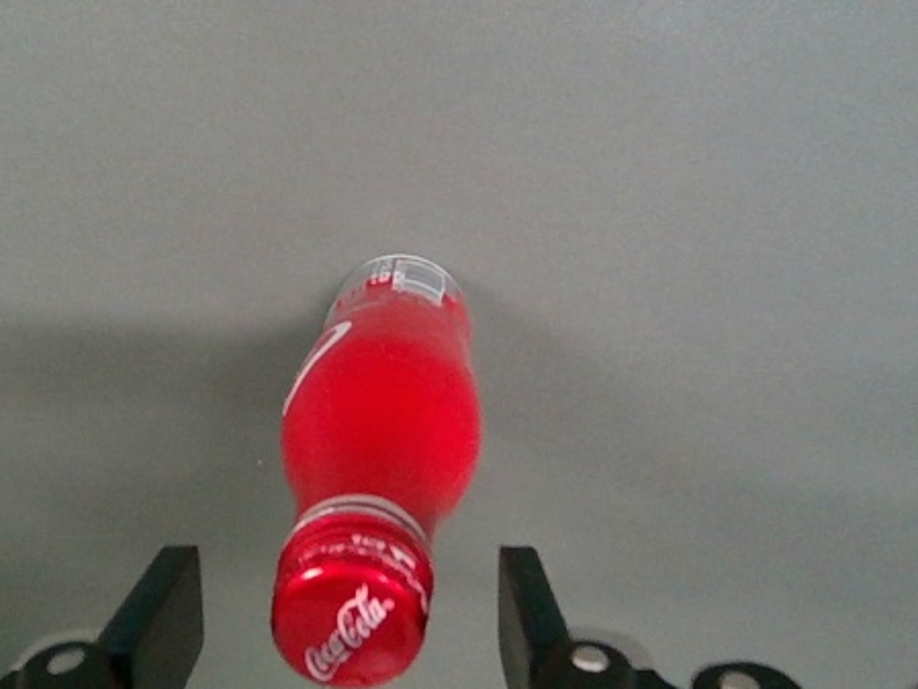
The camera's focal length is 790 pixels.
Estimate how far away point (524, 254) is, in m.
0.298
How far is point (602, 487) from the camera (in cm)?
32.3
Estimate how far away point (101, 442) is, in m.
0.323
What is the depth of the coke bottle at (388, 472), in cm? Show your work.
Physical size: about 4.5 cm
Edge pixels: (284, 467), (470, 477)
Size in pixels = sqrt((470 - 284)^2 + (477 - 467)^2) = 186 px
Depth = focal length * physical size / size in pixels = 790 * 4.5 / 186 = 19.1 cm
